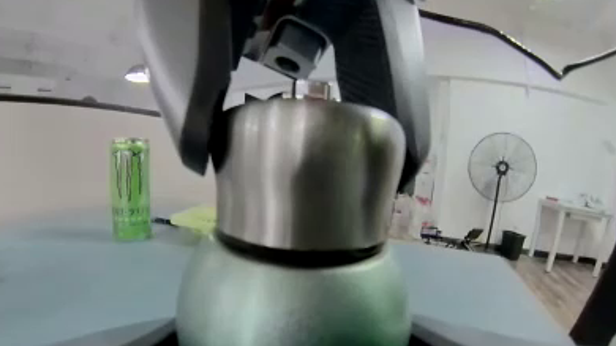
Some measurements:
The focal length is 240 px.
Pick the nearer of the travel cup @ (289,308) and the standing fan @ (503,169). travel cup
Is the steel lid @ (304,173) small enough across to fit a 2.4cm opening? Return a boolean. false
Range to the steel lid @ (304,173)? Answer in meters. 0.062
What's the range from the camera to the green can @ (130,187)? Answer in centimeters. 29.8
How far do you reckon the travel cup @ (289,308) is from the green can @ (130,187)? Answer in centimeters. 32.4
